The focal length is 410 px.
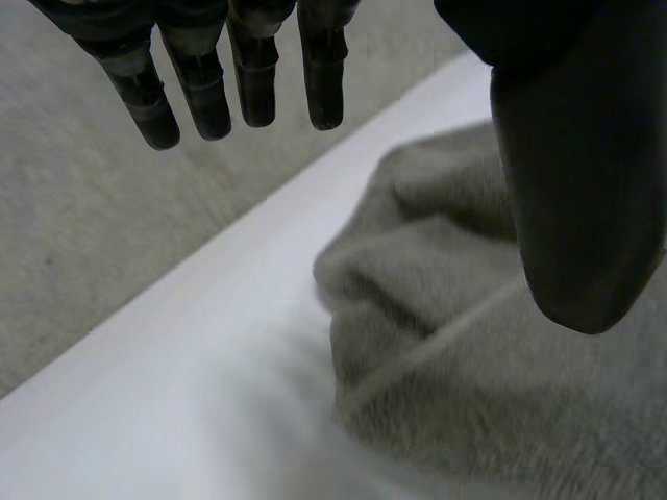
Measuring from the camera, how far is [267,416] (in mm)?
246

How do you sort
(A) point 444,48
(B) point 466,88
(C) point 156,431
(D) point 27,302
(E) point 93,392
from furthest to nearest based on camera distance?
(A) point 444,48
(B) point 466,88
(D) point 27,302
(E) point 93,392
(C) point 156,431

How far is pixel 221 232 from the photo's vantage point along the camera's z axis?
0.622m

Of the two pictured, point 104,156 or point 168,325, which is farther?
point 104,156

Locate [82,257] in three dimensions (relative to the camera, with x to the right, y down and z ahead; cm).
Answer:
(-32.3, 0.6, 52.2)

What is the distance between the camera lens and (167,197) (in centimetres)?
57.4

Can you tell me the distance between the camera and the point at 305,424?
0.227m

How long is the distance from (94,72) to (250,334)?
0.412 m

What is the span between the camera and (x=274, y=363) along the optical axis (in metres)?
0.285

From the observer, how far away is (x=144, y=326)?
1.490 ft

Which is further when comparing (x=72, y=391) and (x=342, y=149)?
(x=342, y=149)

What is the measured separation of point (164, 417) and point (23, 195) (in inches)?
14.12

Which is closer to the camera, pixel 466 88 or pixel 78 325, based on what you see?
pixel 78 325

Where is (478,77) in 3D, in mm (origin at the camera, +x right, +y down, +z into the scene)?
(240, -293, 675)

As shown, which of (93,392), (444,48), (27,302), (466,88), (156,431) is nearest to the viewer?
(156,431)

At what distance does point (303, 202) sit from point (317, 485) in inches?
15.71

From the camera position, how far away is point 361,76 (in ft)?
2.464

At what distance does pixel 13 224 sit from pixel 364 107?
57.1 centimetres

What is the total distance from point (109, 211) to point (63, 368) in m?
0.200

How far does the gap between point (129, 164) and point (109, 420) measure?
34.4cm

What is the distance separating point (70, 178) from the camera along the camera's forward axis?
504 millimetres

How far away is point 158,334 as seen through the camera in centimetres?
41.6

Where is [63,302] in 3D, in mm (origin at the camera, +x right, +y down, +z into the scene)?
(-344, 62, 514)
